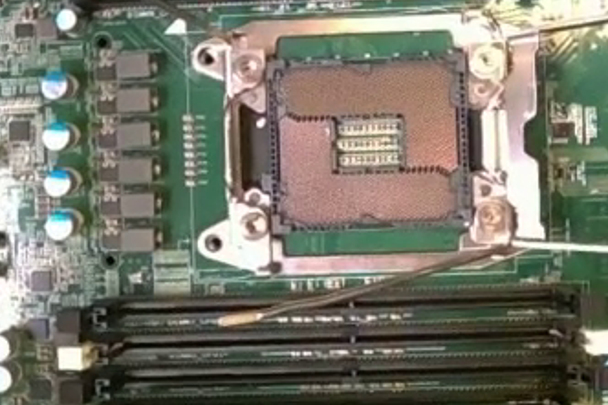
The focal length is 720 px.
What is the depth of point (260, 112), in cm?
21.7
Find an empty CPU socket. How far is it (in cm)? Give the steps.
Location: (350, 147)
Opposite edges: (272, 145), (466, 139)
Apparent size = √((466 − 272)² + (145 − 139)²) = 194 px
Physical size ≈ 5.8 cm
Distance from the camera = focal length × physical size ÷ apparent size = 720 × 5.8 ÷ 194 = 21.5 cm
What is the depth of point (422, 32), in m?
0.22
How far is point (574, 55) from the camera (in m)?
0.21
